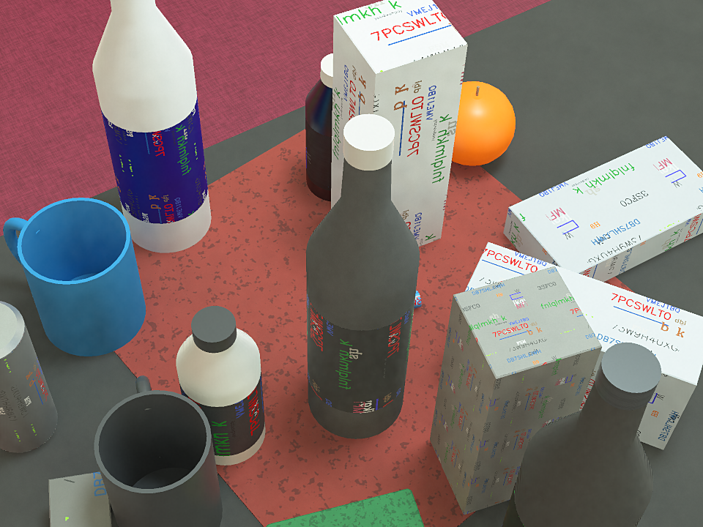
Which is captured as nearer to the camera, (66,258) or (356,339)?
(356,339)

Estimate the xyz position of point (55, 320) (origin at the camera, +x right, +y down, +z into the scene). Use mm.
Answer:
(-232, 44, 879)

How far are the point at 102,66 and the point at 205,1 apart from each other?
1535mm

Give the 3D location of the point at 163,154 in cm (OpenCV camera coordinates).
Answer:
(-14.8, -8.6, 88.3)

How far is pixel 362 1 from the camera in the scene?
7.624 ft

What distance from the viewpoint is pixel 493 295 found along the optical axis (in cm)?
72.0

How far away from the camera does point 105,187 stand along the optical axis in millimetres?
1995

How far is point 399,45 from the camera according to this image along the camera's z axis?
0.814 m

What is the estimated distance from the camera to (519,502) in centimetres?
66.9

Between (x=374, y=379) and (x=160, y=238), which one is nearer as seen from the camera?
(x=374, y=379)

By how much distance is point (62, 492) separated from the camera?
797mm

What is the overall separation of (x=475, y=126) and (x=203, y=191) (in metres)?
0.247

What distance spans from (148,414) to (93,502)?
0.075 metres

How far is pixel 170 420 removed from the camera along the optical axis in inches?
31.25

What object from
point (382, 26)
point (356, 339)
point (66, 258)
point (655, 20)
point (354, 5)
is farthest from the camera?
point (354, 5)

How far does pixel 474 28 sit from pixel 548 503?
1.762 metres

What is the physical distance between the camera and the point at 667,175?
3.281 ft
